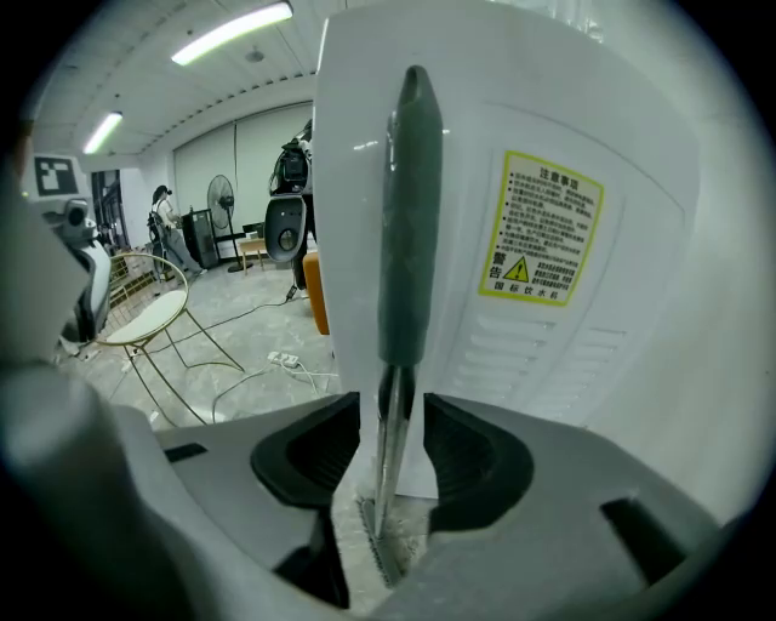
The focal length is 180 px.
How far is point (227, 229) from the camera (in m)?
2.731
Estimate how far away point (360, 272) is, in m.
0.110
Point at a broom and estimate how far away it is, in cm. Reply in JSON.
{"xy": [410, 243], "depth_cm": 7.7}
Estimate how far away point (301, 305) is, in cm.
149.7
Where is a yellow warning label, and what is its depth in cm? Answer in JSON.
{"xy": [538, 231], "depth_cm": 7.5}
